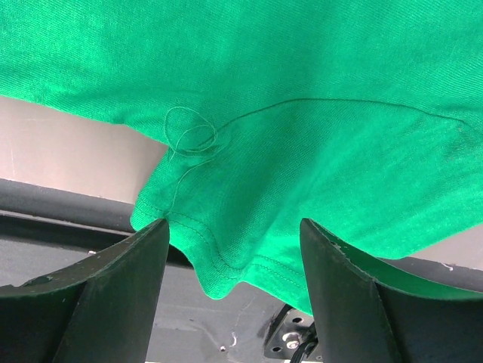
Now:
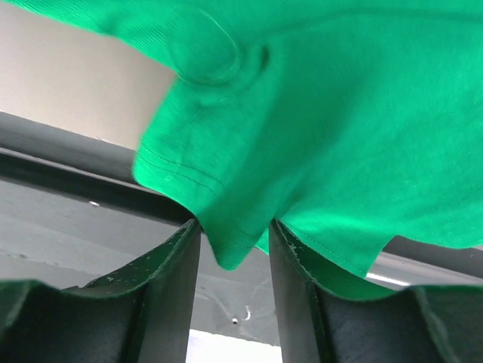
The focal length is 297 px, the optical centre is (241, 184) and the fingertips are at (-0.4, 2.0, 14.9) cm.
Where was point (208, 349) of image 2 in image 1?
out of view
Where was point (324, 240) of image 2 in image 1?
[297, 268]
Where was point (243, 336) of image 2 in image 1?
out of view
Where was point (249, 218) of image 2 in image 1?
[232, 253]
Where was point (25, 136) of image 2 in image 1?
[26, 198]
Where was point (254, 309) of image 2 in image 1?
[239, 334]
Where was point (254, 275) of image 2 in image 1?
[237, 303]
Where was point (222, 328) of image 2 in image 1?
[210, 358]
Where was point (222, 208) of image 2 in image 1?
[208, 245]
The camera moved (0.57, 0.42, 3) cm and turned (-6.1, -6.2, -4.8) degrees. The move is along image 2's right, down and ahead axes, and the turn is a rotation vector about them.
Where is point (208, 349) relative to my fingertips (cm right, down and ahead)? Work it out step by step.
Match in image 1: out of view, so can't triangulate
Estimated depth ≈ 25.5 cm
Right of the camera = (x - centre x) · depth / focal length = (208 - 241) · 25.5 / 297 = -2.8 cm
Down from the camera = (y - centre y) · depth / focal length = (349 - 184) · 25.5 / 297 = 14.2 cm
From the fingertips = (right, down, depth) - fingertips = (-2.8, 14.2, 25.5) - (-0.4, 2.0, 14.9) = (-2.4, 12.2, 10.6) cm
Between the fingers? no
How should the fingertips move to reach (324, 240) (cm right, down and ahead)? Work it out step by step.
Match in image 1: (297, 268)
Lens distortion: small
Without the rotation = (297, 268) rotated by (6.1, 6.2, 4.8) degrees = (323, 242)
Disparity in y = 242 - 240 = 2 px, too small to triangulate
Estimated depth ≈ 15.6 cm
Right of the camera = (x - centre x) · depth / focal length = (324 - 241) · 15.6 / 297 = 4.4 cm
Down from the camera = (y - centre y) · depth / focal length = (240 - 184) · 15.6 / 297 = 2.9 cm
From the fingertips = (right, down, depth) - fingertips = (4.4, 2.9, 15.6) - (-0.4, 2.0, 14.9) = (4.8, 0.9, 0.7) cm
Between the fingers? maybe
